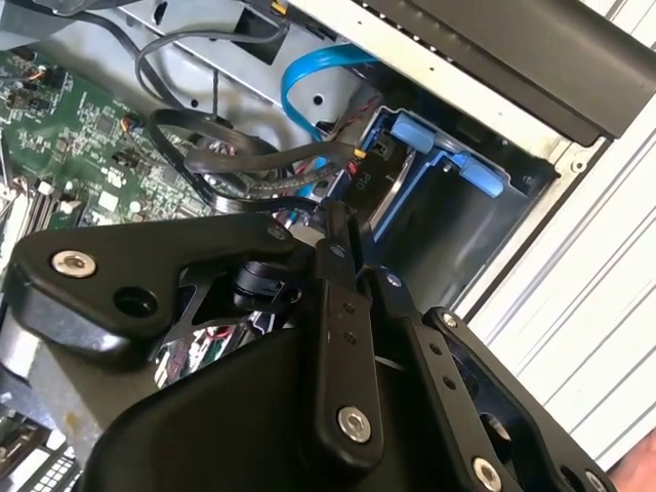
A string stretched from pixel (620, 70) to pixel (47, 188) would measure 13.7 in.
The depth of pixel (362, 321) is 3.7 in.
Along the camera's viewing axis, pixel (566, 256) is 12.6 in out.
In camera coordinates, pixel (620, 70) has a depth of 5.2 in.
